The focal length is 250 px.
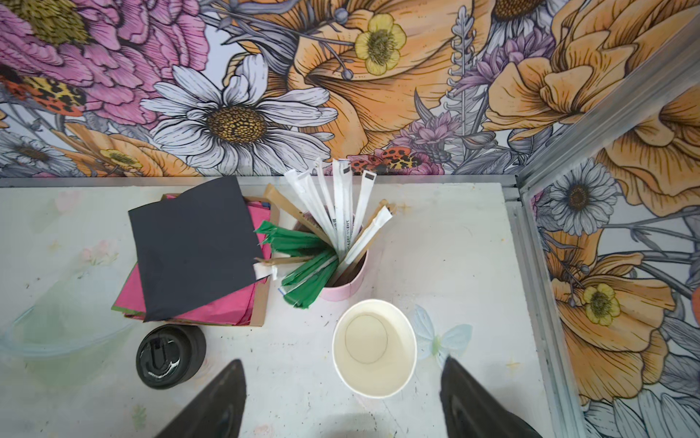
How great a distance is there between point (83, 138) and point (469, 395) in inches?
25.72

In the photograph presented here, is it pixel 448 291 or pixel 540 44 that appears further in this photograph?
pixel 448 291

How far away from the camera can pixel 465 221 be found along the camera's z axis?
0.484 meters

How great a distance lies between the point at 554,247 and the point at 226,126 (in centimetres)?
64.1

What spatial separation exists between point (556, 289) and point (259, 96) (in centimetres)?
61.6

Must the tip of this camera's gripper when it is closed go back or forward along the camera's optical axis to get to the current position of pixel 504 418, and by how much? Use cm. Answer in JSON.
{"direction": "back", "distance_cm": 3.1}

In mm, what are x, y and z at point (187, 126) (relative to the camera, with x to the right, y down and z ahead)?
(-261, -161, 409)

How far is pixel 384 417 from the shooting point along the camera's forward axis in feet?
1.258

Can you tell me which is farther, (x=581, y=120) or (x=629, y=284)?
(x=581, y=120)

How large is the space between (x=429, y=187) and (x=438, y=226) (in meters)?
0.082

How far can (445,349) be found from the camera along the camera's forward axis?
0.413 m

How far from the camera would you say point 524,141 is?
17.45 inches

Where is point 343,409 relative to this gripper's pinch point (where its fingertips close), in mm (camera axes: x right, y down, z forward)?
(0, 215, 293)

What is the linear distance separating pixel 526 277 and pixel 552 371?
0.147 metres

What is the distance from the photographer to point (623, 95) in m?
0.337

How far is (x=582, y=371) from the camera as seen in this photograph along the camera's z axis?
415 millimetres

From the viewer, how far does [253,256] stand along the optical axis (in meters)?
0.425

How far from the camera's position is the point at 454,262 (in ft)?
1.504

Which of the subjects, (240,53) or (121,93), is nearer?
(240,53)

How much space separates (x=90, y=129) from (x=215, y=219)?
9.87 inches

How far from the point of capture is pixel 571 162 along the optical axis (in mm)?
435

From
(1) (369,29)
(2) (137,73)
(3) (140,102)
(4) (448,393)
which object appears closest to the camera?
(4) (448,393)

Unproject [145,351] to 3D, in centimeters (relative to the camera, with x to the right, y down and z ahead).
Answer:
(-30.4, 17.5, 37.4)

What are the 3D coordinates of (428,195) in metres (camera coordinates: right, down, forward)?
(0.174, -0.064, 0.501)

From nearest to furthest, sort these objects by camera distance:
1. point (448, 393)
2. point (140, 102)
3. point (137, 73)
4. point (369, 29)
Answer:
point (448, 393), point (369, 29), point (137, 73), point (140, 102)

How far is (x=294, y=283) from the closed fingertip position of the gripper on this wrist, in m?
0.161

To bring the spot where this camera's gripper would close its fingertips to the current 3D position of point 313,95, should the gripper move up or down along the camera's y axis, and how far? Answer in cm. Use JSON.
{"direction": "up", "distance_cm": 23.1}
